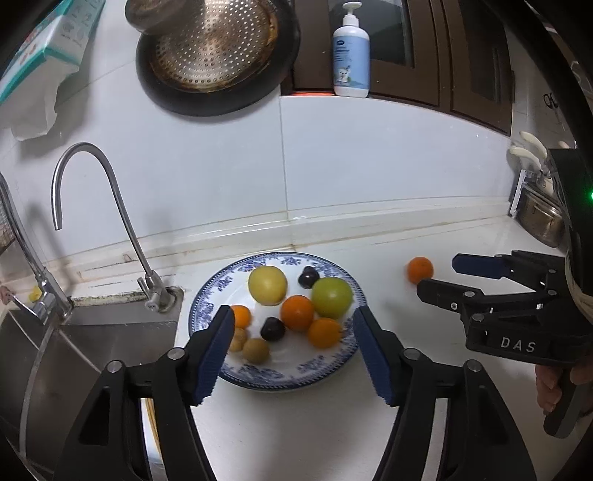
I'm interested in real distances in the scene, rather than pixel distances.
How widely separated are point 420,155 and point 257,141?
29.8 centimetres

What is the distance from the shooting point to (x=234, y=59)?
0.192 meters

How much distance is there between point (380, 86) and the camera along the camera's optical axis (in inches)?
12.94

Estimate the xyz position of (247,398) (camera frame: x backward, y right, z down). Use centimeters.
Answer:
(-18.4, -4.5, 14.4)

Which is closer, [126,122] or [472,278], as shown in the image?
[126,122]

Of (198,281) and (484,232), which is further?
(484,232)

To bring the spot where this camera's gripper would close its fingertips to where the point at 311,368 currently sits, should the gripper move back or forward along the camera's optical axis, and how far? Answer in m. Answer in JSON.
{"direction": "forward", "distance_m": 0.070}

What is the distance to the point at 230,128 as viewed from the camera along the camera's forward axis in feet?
0.914

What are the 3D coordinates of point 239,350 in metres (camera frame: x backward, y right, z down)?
(-0.219, -0.057, 0.105)

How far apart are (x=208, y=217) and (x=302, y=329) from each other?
0.761ft

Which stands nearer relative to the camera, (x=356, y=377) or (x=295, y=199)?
(x=356, y=377)

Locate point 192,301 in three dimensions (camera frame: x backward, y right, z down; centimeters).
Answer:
(-29.8, -14.6, 7.2)

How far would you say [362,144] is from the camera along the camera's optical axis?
328 millimetres

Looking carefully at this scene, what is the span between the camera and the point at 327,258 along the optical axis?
1.187 feet

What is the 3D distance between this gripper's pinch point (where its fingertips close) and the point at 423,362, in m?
0.080

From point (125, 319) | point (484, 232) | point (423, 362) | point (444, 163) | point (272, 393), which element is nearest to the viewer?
point (423, 362)

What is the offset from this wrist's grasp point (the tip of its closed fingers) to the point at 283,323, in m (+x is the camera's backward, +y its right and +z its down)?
(-0.108, -0.011, 0.044)

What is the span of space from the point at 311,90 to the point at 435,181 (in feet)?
0.994

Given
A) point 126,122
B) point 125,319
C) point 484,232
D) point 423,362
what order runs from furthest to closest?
point 484,232 > point 125,319 > point 126,122 > point 423,362

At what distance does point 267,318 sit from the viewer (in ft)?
0.794

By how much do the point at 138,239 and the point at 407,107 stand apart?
0.521 meters

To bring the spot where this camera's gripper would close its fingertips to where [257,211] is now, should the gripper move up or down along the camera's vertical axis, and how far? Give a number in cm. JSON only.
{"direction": "up", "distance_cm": 9.9}

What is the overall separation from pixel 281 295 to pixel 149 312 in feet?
0.712

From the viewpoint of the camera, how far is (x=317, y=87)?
31.7 centimetres

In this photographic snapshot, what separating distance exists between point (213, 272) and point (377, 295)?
249mm

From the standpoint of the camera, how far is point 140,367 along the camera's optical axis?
0.067 metres

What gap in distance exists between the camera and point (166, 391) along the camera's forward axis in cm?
5.4
